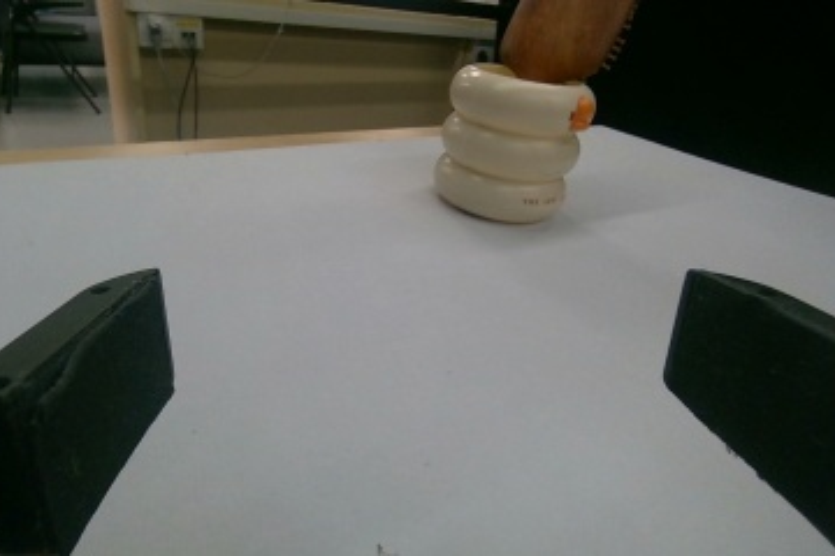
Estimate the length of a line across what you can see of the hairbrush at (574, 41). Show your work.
Real span ~ 7.9 cm
Edge pixels: (502, 41), (618, 41)
Span in pixels = 618 - 502 = 116 px
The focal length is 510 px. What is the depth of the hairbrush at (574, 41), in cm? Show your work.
Depth = focal length * real span / span in pixels = 510 * 7.9 / 116 = 34.7 cm
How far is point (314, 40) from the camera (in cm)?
161.6
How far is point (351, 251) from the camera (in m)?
0.314
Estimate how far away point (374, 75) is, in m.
1.771
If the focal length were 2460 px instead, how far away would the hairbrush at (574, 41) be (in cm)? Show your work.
Depth = focal length * real span / span in pixels = 2460 * 7.9 / 116 = 167.5 cm
